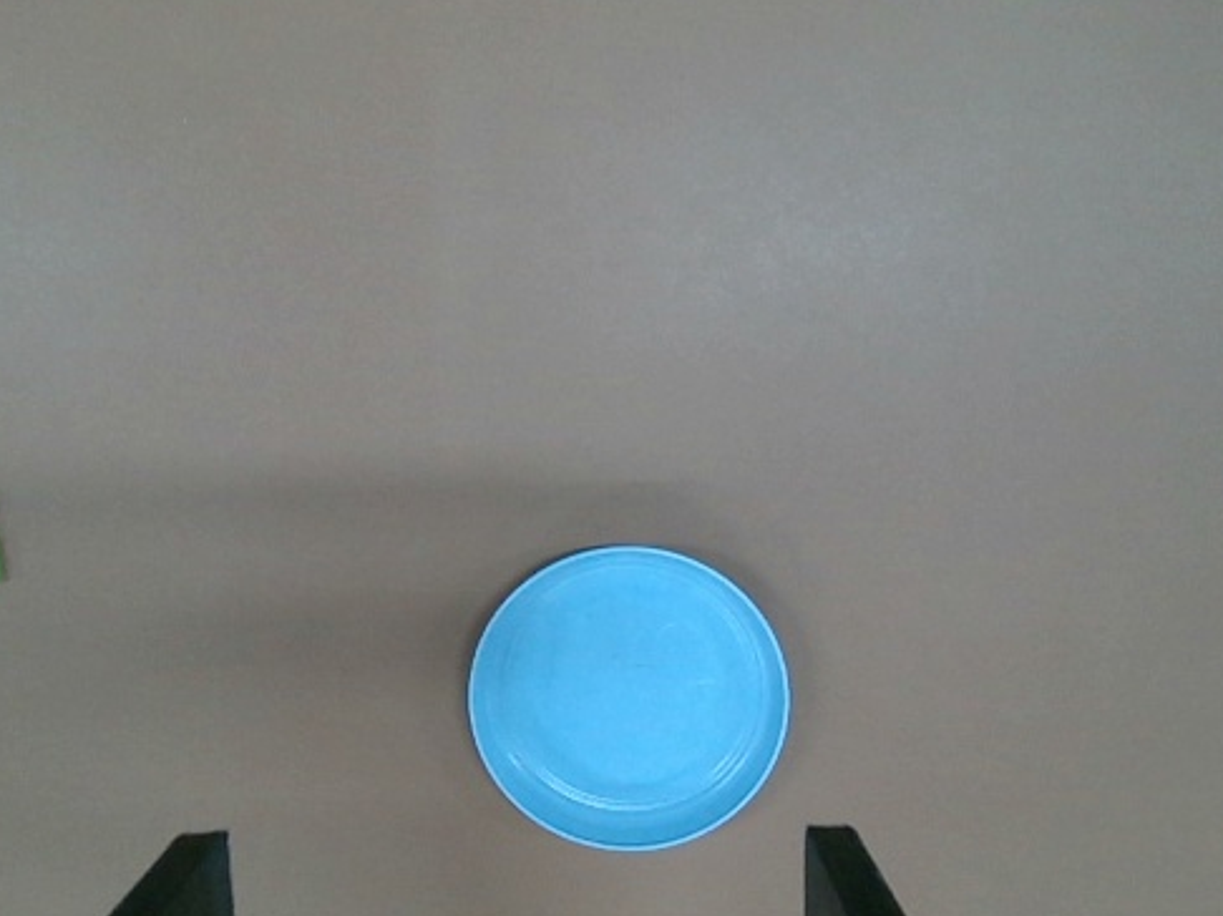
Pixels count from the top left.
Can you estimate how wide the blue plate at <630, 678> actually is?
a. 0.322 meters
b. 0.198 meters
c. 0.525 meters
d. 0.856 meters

b. 0.198 meters

